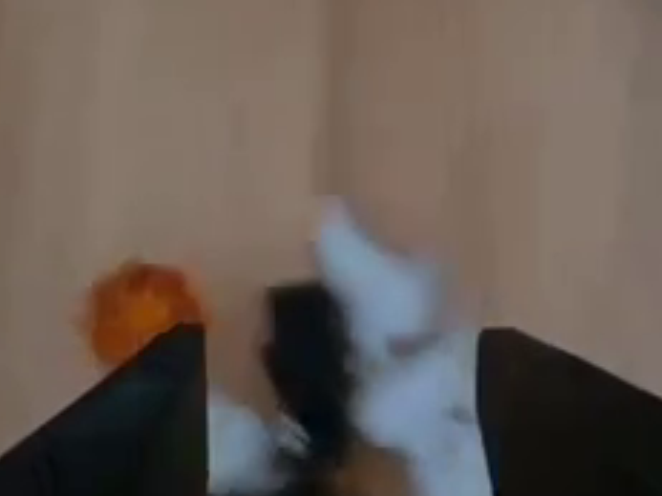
**Question:** what is distance of the surface at (10,382) to the camera
Reply in plain English.
**Answer:** It's 0.177 m away.

**Question:** Is the trinkets near (359,365) out past 0.4 m from the camera?
**Answer:** no

**Question:** How far back from the lens is the surface at (603,305)? Reply in plain English.
**Answer:** It's roughly 0.194 m from the lens.

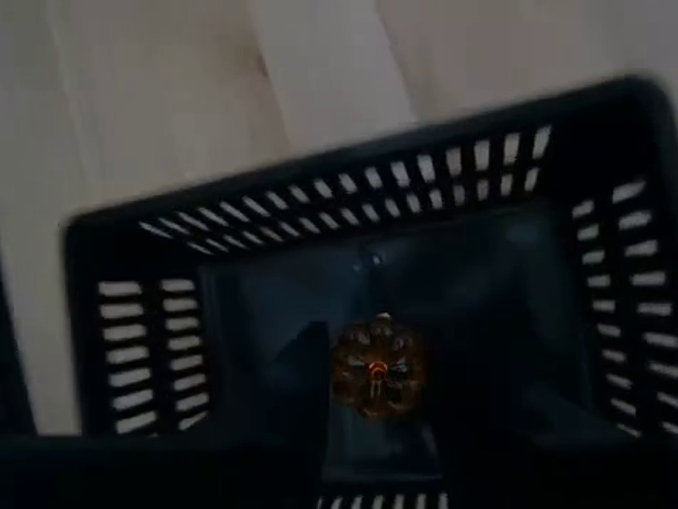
**Question:** what is distance of the pumpkin near (376,369) to the camera
Reply in plain English.
**Answer:** It's 0.101 m away.

**Question:** Is the surface at (225,364) out past 0.4 m from the camera?
**Answer:** no

**Question:** How far back from the lens is the surface at (503,45)? Reply in plain English.
**Answer:** It's roughly 0.147 m from the lens.

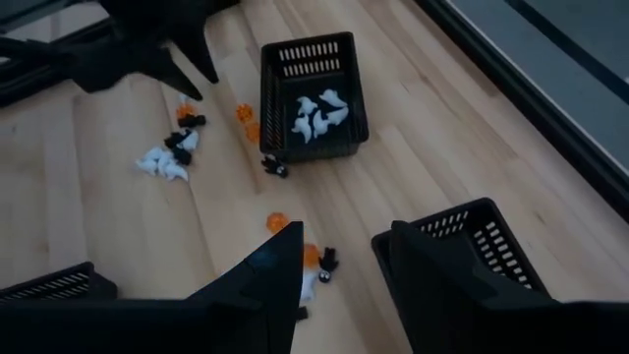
**Question:** what is distance of the white ghosts near (316,112) to the camera
Reply in plain English.
**Answer:** It's 0.393 m away.

**Question:** Is the surface at (227,243) out past 0.1 m from the camera?
**Answer:** yes

**Question:** How far back from the lens is the surface at (458,17)? Reply in plain English.
**Answer:** It's roughly 0.416 m from the lens.

